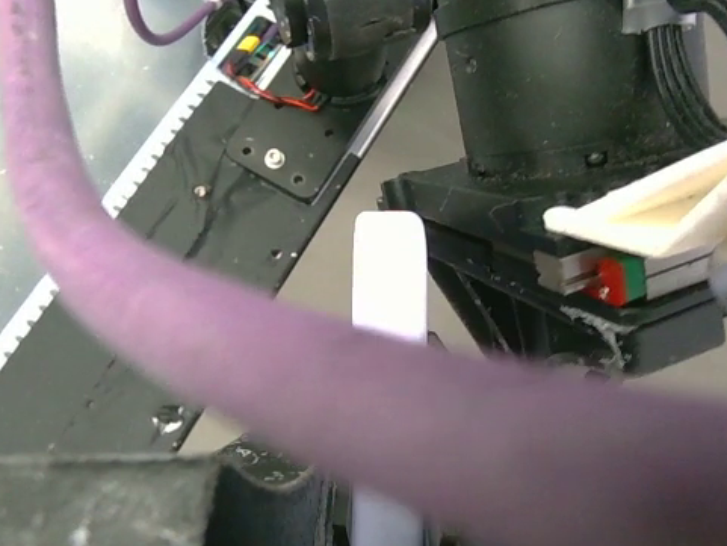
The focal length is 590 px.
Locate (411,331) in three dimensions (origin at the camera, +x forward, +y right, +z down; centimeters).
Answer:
(8.9, 0.7, 0.9)

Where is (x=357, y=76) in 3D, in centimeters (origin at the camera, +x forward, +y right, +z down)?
(38.5, -0.3, -12.8)

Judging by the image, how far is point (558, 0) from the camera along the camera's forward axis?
10.8 cm

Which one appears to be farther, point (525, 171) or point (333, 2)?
point (333, 2)

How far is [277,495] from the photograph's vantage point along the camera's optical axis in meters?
0.041

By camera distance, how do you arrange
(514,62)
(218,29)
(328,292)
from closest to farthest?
(514,62), (328,292), (218,29)

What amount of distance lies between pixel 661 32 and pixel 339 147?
1.029 feet

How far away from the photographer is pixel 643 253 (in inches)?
3.15

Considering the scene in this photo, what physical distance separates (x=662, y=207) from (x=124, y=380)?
1.166 ft

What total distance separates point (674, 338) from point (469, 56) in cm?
7.1

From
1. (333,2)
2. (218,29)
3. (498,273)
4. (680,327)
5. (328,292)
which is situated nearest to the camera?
(680,327)

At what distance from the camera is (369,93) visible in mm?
410

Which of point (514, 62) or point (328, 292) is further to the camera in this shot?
point (328, 292)

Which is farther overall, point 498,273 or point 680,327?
point 498,273

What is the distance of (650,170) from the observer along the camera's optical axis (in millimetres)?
107

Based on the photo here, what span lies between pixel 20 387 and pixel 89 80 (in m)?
0.208

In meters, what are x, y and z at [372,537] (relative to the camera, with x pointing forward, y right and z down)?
(0.076, 0.001, 0.034)

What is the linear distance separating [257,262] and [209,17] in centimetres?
18.6

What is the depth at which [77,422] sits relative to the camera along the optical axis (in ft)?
1.201

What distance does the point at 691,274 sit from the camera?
0.310ft

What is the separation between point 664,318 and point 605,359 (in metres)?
0.016

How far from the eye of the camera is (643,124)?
0.112 m

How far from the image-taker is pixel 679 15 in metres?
0.106
